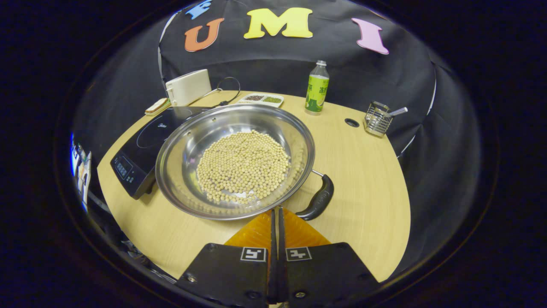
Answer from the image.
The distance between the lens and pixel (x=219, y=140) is 27.3 centimeters.
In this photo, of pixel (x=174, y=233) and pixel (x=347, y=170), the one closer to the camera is pixel (x=174, y=233).
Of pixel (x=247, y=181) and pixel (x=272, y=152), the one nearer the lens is pixel (x=247, y=181).
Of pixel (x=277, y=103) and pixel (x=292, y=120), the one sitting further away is pixel (x=277, y=103).
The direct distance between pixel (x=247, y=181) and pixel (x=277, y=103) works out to 37.1 centimeters.
